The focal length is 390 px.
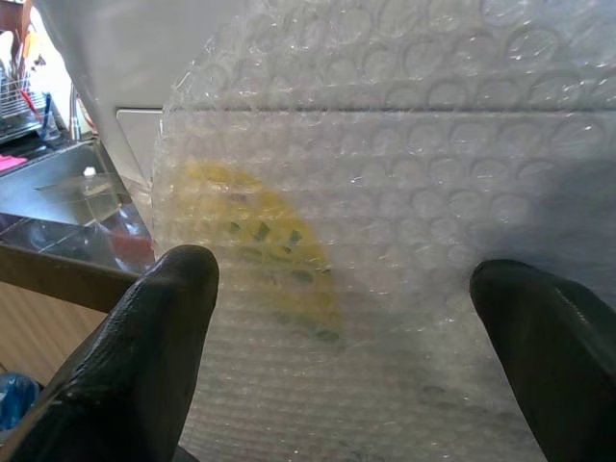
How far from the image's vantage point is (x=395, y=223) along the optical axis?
10.1 centimetres

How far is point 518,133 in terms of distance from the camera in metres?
0.080

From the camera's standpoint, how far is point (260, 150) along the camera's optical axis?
0.346 ft

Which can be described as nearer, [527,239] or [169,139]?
[527,239]

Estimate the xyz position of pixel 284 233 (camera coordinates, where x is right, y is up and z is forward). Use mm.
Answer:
(-9, -1, 114)

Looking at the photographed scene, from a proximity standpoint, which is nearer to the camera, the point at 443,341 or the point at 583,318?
the point at 583,318

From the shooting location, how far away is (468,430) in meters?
0.146

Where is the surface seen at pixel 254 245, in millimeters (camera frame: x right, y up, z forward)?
(-18, -5, 120)

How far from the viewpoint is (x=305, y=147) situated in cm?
10.1

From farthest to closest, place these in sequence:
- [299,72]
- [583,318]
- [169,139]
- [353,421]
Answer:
[353,421] > [169,139] > [299,72] > [583,318]

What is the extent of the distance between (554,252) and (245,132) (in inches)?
3.27

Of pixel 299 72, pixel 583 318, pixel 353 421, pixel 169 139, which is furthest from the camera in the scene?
pixel 353 421

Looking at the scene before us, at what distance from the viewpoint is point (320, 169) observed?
0.335 feet

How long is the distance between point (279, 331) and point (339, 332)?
0.024 metres

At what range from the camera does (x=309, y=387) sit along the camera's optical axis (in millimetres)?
166

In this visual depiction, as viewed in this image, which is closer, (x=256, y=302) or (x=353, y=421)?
(x=256, y=302)

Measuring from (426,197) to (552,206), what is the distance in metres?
0.028

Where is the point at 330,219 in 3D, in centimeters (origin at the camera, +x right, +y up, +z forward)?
(0.5, 0.3, 10.7)

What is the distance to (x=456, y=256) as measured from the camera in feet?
0.327

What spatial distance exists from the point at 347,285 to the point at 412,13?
0.074 m

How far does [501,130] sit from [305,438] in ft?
0.541

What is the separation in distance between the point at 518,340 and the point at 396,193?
0.043 metres

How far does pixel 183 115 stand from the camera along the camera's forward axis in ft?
0.368
